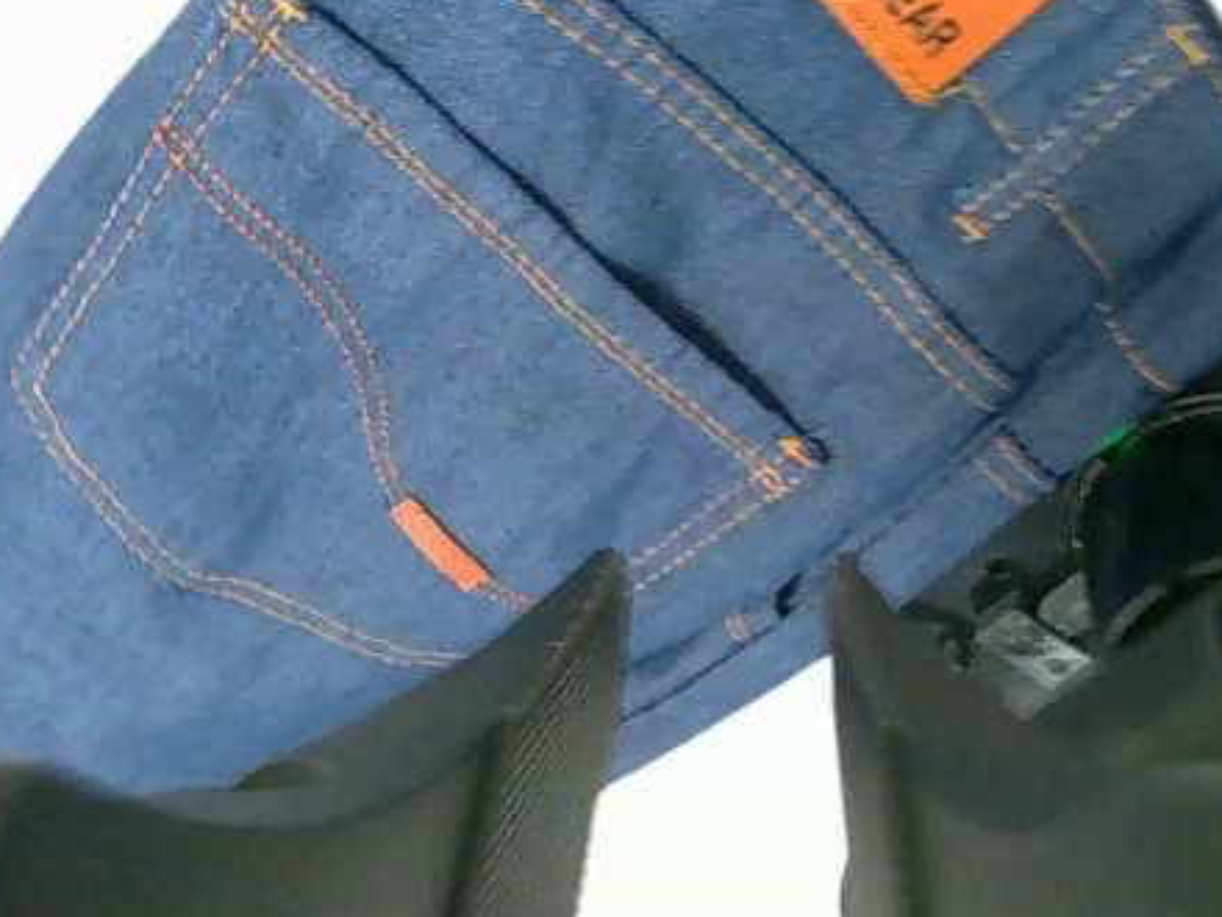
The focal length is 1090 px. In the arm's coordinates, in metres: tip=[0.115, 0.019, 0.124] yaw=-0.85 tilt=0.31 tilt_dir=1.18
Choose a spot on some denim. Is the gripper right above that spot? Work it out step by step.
Denim: pixel (504, 207)
Spot straight below the gripper: (812, 242)
Error right in the image ≈ -0.068 m
Error up in the image ≈ 0.006 m
Image right, in the arm's axes = (cos(yaw), sin(yaw)) = (cos(-0.85), sin(-0.85)) = (0.660, -0.751)
Image up, in the arm's axes = (-sin(yaw), cos(yaw)) = (0.751, 0.660)
Move = error right × image right + error up × image up = -0.068 × (0.660, -0.751) + 0.006 × (0.751, 0.660) = (-0.040, 0.055) m
New position = tip + move = (0.115, 0.019) + (-0.040, 0.055) = (0.075, 0.074) m
Distance to move = √((-0.040)² + 0.055²) = 0.068 m
Lined up (within 0.02 m)? 0.068 ≥ 0.02, so no
